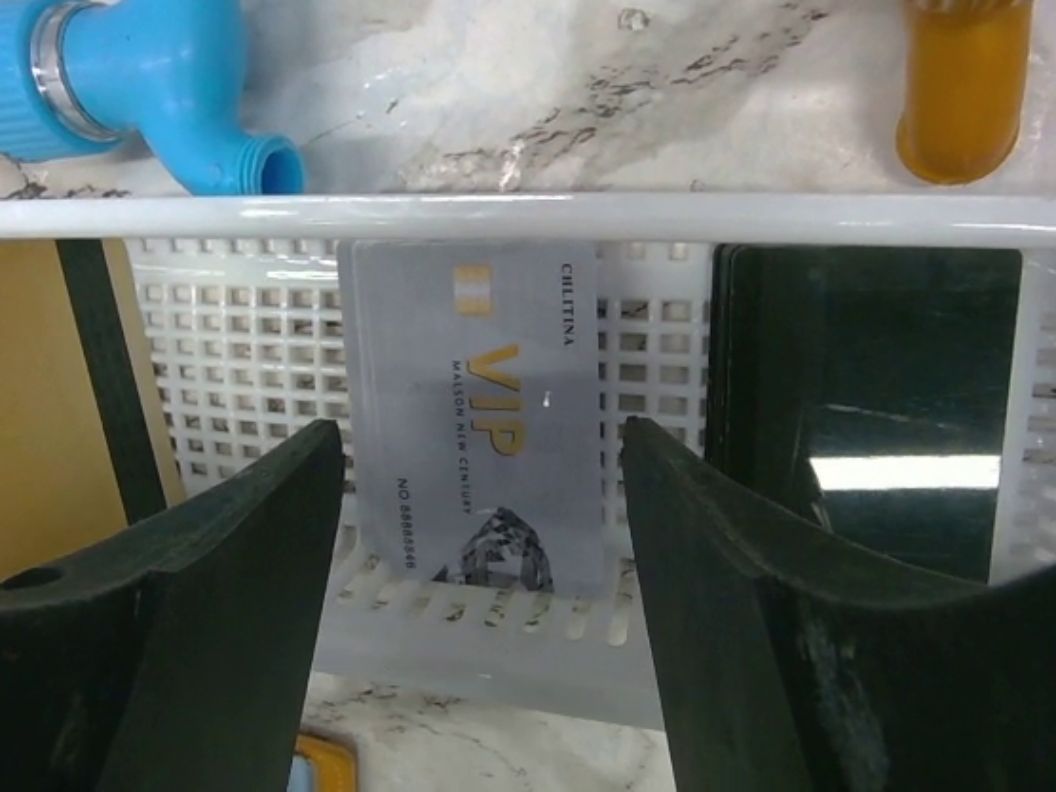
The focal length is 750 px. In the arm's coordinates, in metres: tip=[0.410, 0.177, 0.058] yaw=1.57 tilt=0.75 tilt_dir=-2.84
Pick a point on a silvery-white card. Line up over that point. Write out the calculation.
Silvery-white card: pixel (511, 441)
Spot straight below the gripper: (515, 405)
Error right in the image ≈ -0.002 m
Error up in the image ≈ -0.009 m
Image right, in the arm's axes = (cos(yaw), sin(yaw)) = (cos(1.57), sin(1.57)) = (0.001, 1.000)
Image up, in the arm's axes = (-sin(yaw), cos(yaw)) = (-1.000, 0.001)
Move = error right × image right + error up × image up = -0.002 × (0.001, 1.000) + (-0.009) × (-1.000, 0.001) = (0.009, -0.002) m
Goal = tip + move = (0.410, 0.177) + (0.009, -0.002) = (0.419, 0.175) m
Length of the move = √(0.009² + (-0.002)²) = 0.009 m
Lined up to begin with (within 0.02 m)? 0.009 < 0.02, so yes
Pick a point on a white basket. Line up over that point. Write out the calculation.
White basket: pixel (242, 299)
Spot straight below the gripper: (515, 405)
Error right in the image ≈ -0.081 m
Error up in the image ≈ 0.023 m
Image right, in the arm's axes = (cos(yaw), sin(yaw)) = (cos(1.57), sin(1.57)) = (0.001, 1.000)
Image up, in the arm's axes = (-sin(yaw), cos(yaw)) = (-1.000, 0.001)
Move = error right × image right + error up × image up = -0.081 × (0.001, 1.000) + 0.023 × (-1.000, 0.001) = (-0.023, -0.081) m
Goal = tip + move = (0.410, 0.177) + (-0.023, -0.081) = (0.387, 0.096) m
Length of the move = √((-0.023)² + (-0.081)²) = 0.084 m
Lined up to begin with (within 0.02 m)? 0.084 ≥ 0.02, so no
